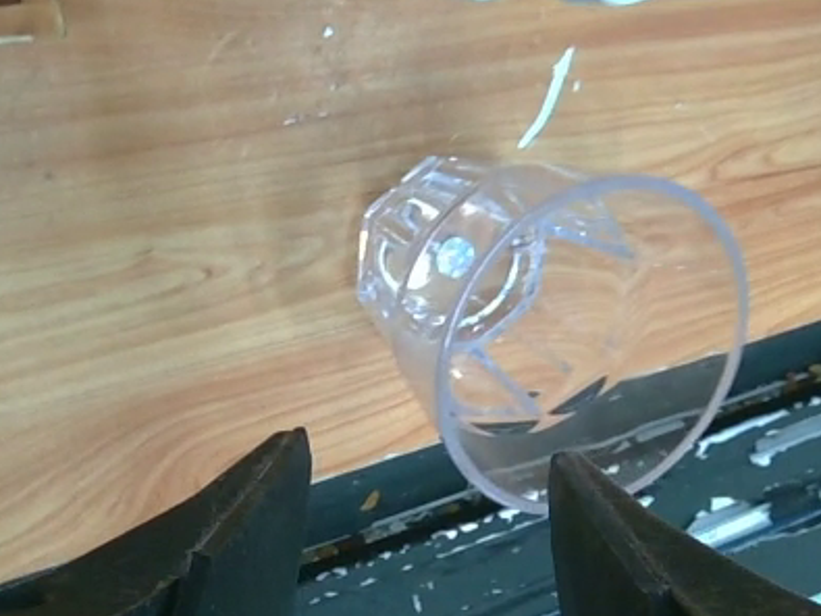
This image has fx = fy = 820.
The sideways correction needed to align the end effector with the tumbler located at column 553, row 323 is 4.2 cm to the right.
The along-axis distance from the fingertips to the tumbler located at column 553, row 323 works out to 11.4 cm.
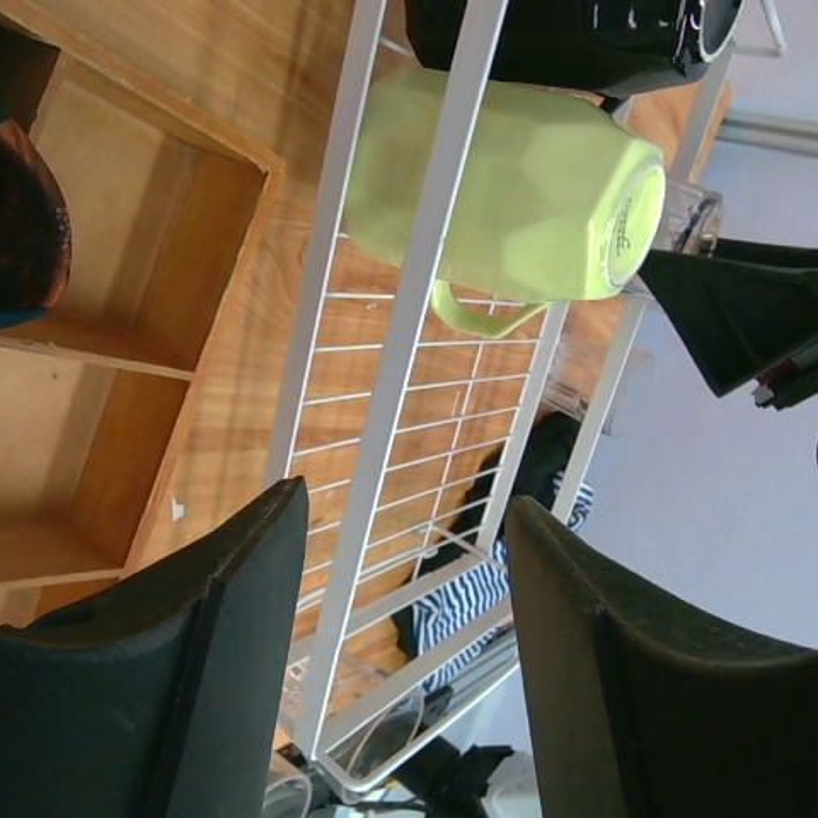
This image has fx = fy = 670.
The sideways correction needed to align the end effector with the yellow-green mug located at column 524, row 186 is 3.8 cm to the right.
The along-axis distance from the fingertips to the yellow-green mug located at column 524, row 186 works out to 12.5 cm.
